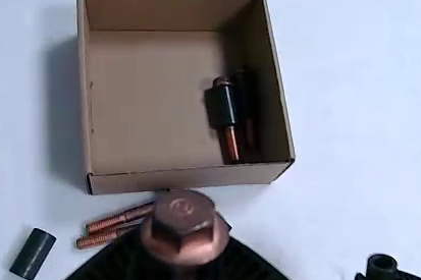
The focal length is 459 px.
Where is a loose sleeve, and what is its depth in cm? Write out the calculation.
Position in the image: (34, 254)
Opposite edges: (21, 248), (44, 260)
Size in the image = √((44 - 21)² + (260 - 248)²) = 26 px
Actual size ≈ 1.9 cm
Distance from the camera = focal length · actual size / size in the image = 459 · 1.9 / 26 = 33.5 cm
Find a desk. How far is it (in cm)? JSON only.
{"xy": [408, 131], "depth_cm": 43.5}
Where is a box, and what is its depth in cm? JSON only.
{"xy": [184, 80], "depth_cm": 41.2}
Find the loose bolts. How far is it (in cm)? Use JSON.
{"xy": [108, 223], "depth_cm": 35.3}
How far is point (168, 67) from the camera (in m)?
0.415
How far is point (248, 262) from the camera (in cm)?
11.4
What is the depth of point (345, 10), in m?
0.476
